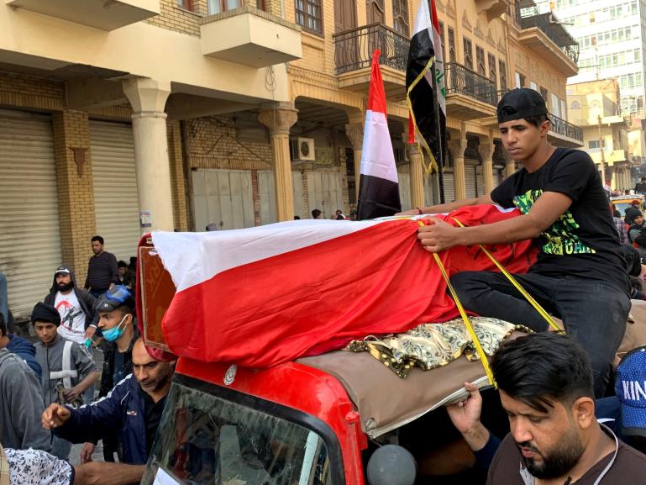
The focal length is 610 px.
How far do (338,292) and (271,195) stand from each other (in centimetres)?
1543

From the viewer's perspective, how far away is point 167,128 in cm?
1434

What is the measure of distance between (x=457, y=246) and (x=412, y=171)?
16.1 metres

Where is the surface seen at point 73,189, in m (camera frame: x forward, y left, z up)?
(12.09, 4.91, 1.04)

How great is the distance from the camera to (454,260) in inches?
112

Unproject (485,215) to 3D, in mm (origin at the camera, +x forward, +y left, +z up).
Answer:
(3042, -809, 134)

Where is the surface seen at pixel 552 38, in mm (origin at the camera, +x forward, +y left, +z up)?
(38849, -14625, 13013)

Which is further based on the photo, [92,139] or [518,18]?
[518,18]

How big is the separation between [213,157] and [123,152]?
8.53 feet

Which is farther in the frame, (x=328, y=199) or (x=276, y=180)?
(x=328, y=199)

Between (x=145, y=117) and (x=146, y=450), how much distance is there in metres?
8.52

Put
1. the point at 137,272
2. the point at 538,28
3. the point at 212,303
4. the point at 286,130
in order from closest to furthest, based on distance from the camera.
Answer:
1. the point at 212,303
2. the point at 137,272
3. the point at 286,130
4. the point at 538,28

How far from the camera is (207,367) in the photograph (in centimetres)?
249

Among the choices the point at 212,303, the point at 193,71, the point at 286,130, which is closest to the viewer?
the point at 212,303

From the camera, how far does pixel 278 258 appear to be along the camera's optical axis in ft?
7.59

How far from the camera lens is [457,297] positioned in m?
2.68

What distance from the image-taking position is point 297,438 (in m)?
1.99

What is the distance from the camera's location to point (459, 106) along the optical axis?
1989 cm

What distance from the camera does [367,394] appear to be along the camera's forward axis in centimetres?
199

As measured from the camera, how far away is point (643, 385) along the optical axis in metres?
1.94

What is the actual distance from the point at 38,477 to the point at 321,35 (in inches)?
558

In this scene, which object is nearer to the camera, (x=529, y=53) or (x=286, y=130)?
(x=286, y=130)

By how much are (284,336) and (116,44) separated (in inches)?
363
